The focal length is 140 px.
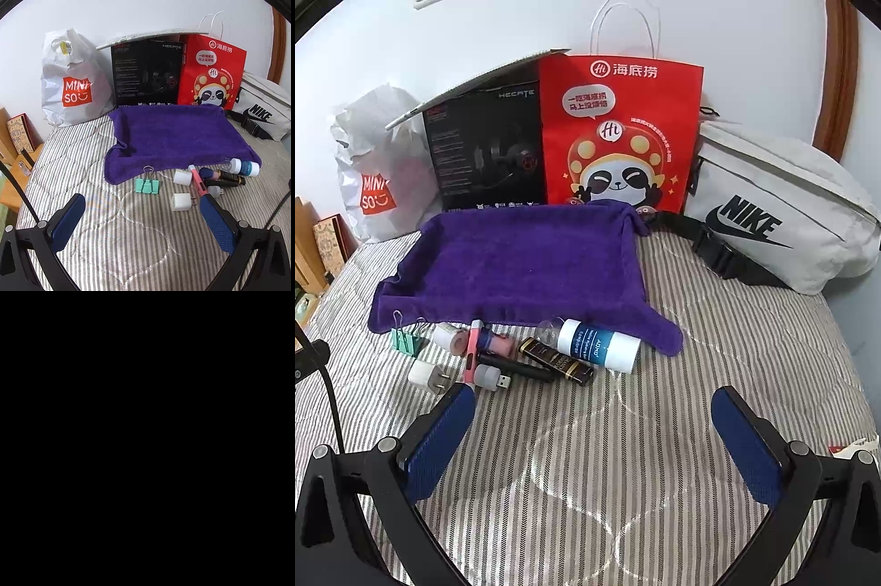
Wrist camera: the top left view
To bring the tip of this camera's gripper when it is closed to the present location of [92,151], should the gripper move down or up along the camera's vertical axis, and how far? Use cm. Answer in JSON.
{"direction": "up", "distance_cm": 3.1}

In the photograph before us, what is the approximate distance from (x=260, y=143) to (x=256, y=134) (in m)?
0.033

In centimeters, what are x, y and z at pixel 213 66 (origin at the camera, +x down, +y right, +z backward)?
(-25.5, 21.8, -34.8)

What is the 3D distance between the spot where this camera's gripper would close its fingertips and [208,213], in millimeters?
66

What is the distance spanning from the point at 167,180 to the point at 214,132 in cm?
22.1

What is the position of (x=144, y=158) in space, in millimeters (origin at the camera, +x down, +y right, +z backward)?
(25, -1, -256)

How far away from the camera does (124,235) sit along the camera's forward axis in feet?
0.606

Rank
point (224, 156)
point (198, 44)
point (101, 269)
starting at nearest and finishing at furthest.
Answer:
point (101, 269)
point (224, 156)
point (198, 44)

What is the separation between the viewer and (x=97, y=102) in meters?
0.372

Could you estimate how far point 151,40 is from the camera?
0.993ft

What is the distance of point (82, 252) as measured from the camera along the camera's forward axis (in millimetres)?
155

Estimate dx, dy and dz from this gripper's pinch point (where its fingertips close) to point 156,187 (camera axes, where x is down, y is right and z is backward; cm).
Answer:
(3.3, 2.4, -11.4)

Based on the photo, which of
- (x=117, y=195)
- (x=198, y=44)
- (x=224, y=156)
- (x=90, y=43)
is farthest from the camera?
(x=90, y=43)

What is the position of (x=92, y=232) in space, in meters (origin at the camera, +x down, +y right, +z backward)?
(0.144, -0.090, -0.184)

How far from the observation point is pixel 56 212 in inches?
2.74

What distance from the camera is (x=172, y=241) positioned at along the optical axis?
0.176 meters

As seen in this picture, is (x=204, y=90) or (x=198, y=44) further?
(x=204, y=90)

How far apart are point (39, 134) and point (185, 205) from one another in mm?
760

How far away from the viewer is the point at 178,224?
7.81 inches

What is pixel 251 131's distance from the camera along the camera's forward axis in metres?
0.381

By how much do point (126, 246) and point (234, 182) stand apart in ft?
0.815

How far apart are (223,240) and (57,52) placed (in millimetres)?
397

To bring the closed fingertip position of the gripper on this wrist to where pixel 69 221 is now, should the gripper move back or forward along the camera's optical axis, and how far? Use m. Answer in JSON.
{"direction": "back", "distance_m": 0.056}

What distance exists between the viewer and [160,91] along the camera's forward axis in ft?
1.374

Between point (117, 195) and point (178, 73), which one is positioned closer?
point (117, 195)

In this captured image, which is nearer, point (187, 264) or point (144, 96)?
point (187, 264)

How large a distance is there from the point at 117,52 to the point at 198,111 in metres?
0.307
